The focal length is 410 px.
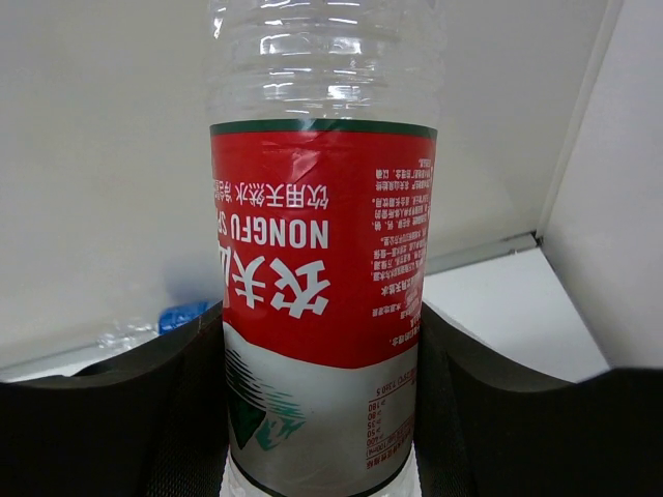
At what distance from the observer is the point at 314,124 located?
0.253 ft

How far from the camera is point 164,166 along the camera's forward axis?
1.270 ft

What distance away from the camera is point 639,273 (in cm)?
41.2

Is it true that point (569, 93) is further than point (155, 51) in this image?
Yes

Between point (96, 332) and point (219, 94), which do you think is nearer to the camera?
point (219, 94)

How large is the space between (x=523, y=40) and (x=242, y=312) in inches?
14.49

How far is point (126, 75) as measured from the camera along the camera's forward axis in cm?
31.1

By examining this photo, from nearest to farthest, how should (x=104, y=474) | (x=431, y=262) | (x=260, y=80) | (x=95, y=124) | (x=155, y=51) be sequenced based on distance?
(x=104, y=474), (x=260, y=80), (x=155, y=51), (x=95, y=124), (x=431, y=262)

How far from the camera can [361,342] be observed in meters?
0.089

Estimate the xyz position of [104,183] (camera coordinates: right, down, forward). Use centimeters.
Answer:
(-22.9, -6.0, 39.0)

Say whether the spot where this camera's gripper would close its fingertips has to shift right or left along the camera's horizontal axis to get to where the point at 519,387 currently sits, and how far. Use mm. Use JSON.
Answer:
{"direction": "right", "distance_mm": 33}

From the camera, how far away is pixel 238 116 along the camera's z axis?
0.083 metres

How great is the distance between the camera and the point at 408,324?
9.8cm

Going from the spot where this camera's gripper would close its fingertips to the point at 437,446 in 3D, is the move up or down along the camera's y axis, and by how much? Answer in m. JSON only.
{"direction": "down", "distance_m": 0.023}

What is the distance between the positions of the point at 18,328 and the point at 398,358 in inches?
26.09

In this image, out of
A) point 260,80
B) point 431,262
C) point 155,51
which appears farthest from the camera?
point 431,262

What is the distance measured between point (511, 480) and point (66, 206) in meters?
0.463

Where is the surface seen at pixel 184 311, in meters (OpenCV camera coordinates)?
(-0.205, 0.086, 0.532)

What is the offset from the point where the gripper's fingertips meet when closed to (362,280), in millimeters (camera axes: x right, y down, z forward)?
(10, -12, -64)

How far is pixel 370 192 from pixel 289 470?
0.221ft

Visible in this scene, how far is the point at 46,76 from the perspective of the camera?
30.1 centimetres

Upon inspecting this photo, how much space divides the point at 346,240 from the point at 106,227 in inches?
17.17

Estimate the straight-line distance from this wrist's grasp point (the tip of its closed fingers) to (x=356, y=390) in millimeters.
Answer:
60

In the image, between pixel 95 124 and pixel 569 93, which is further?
pixel 569 93

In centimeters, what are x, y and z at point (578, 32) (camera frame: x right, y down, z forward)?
(20.8, -18.6, 35.1)

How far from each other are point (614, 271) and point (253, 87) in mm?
496

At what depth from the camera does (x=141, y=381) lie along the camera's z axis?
67mm
